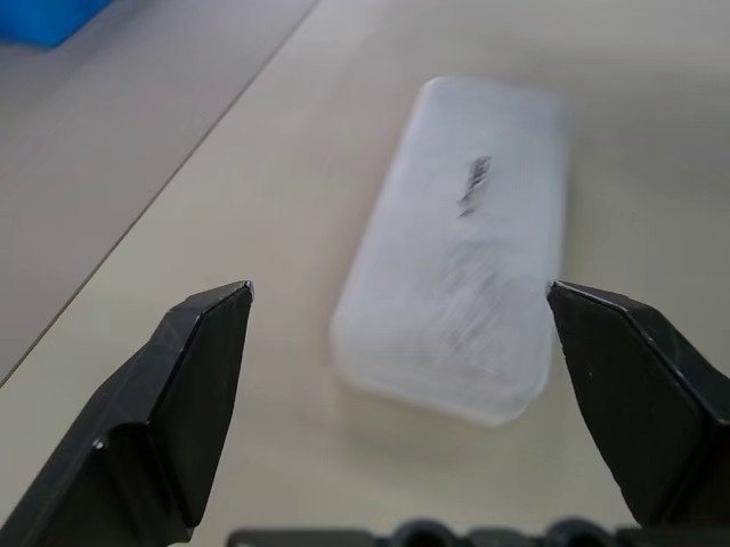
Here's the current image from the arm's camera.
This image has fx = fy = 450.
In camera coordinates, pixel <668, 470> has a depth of 2.6in.
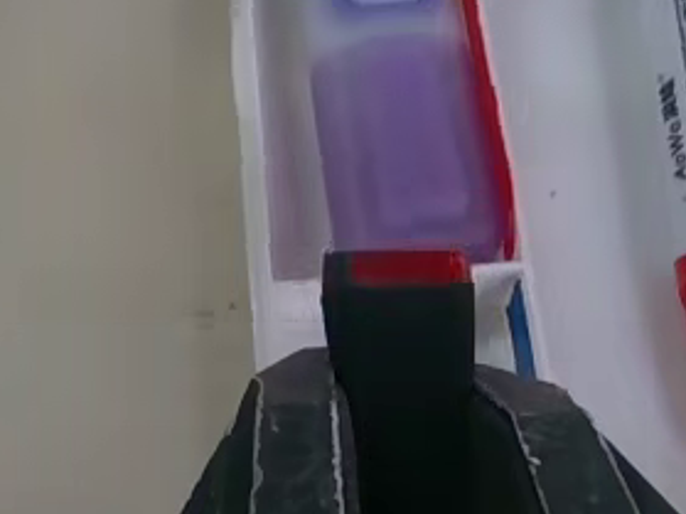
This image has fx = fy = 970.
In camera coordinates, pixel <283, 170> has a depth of 6.1in.
